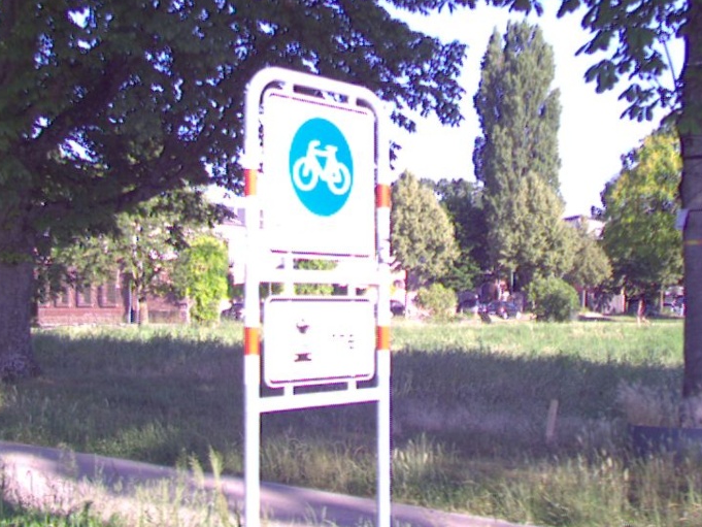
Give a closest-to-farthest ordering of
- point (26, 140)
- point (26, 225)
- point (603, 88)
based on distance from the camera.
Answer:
point (603, 88)
point (26, 140)
point (26, 225)

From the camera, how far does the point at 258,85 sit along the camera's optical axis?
13.8 m

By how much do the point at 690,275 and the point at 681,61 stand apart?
1.58 metres

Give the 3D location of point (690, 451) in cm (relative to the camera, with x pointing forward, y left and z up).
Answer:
(719, -237, -128)

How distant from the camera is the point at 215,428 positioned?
34.5ft

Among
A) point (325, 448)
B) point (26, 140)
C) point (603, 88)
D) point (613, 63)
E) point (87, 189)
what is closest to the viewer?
point (613, 63)

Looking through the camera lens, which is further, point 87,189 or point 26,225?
point 87,189

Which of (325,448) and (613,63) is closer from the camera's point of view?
(613,63)

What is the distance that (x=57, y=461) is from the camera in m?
9.52

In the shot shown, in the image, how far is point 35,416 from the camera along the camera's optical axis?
11737 mm

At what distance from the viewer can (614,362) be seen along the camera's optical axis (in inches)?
901

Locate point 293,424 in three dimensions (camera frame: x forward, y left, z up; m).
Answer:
(11.02, 0.63, -1.68)

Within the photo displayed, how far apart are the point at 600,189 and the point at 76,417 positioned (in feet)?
101

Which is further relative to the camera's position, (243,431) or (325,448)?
(243,431)

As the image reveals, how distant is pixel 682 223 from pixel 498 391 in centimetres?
678

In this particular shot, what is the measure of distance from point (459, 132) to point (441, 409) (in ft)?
14.3

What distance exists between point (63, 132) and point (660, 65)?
9.35 meters

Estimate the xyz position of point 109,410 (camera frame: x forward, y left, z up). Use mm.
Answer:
(11922, 2810, -1670)

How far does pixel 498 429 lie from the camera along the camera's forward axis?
1021 centimetres

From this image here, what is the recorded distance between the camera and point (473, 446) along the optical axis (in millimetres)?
9027

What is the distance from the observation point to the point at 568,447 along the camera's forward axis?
894 centimetres

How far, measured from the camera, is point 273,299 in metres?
76.9

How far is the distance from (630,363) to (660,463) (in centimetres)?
1678
